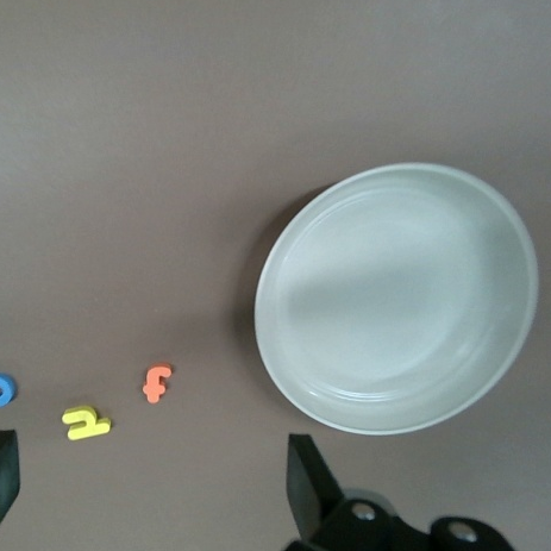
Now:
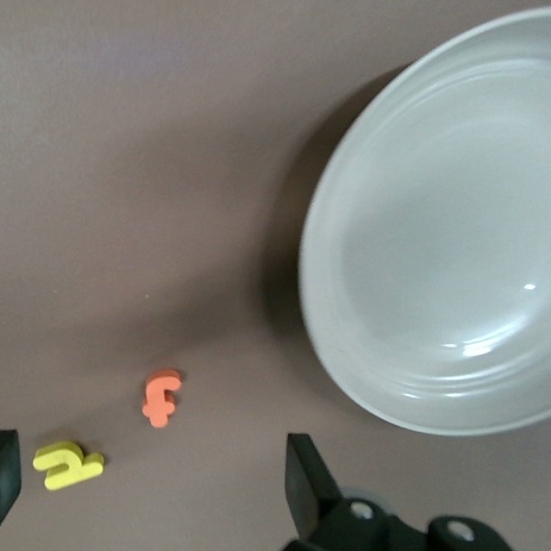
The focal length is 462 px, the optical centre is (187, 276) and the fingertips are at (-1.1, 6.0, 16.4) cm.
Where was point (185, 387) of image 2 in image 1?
[174, 376]
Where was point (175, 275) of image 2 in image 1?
[175, 300]
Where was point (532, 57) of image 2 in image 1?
[415, 189]
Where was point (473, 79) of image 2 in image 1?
[376, 197]
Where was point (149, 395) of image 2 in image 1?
[149, 378]
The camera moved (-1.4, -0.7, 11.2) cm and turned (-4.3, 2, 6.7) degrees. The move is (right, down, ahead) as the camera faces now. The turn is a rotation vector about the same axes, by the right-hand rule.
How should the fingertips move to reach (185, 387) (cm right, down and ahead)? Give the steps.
In image 1: (174, 376)
Lens distortion: small
Without the rotation = (174, 376) rotated by (4.3, -2, -6.7) degrees = (168, 342)
Parallax in y = 342 − 387 = -45 px
Pixels from centre = 342 − 276 = 66 px
Depth = (focal length × move down − pixels from centre × move ahead) / parallax = (462 × (-0.7) − 66 × 11.2) / (-45) = (-323.4 − 739.2) / (-45) = -1062.6 / (-45) = 23.6 cm
Right of the camera = (x − centre x) × depth / focal length = (185 − 187) × 23.6 / 462 = -0.1 cm
Down from the camera = (y − centre y) × depth / focal length = (387 − 276) × 23.6 / 462 = 5.7 cm
Offset = (right, down, depth) − fingertips = (-0.1, 5.7, 23.6) − (-1.1, 6.0, 16.4) = (1.0, -0.3, 7.2) cm
Would the fingertips close on that exact spot? no
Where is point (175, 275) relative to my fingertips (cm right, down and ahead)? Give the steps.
In image 1: (175, 300)
Lens distortion: small, but the shift is too small to rely on once the turn is undone
Depth ≈ 22.6 cm
Right of the camera = (x − centre x) × depth / focal length = (175 − 187) × 22.6 / 462 = -0.6 cm
Down from the camera = (y − centre y) × depth / focal length = (275 − 276) × 22.6 / 462 = 0.0 cm
Offset = (right, down, depth) − fingertips = (-0.6, 0.0, 22.6) − (-1.1, 6.0, 16.4) = (0.5, -6.0, 6.2) cm
Would the fingertips close on that exact spot? no
